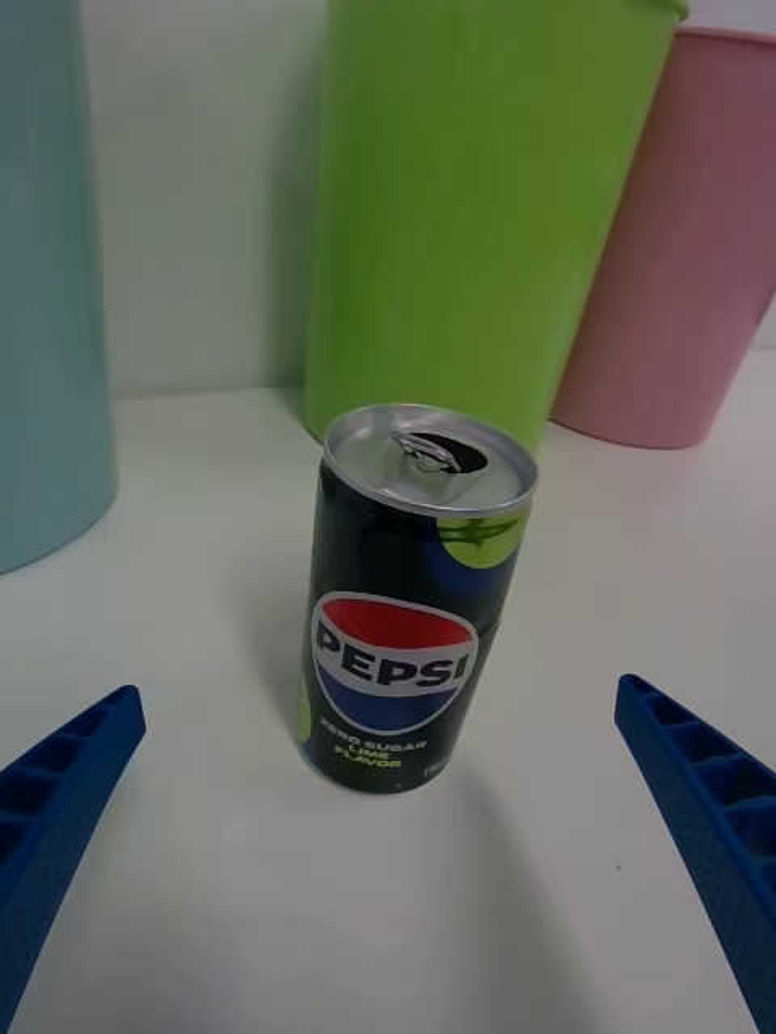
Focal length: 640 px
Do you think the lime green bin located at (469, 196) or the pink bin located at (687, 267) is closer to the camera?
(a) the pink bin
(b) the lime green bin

(b)

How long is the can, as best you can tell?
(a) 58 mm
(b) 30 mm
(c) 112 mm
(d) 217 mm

(c)

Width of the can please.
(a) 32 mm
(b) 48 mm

(b)

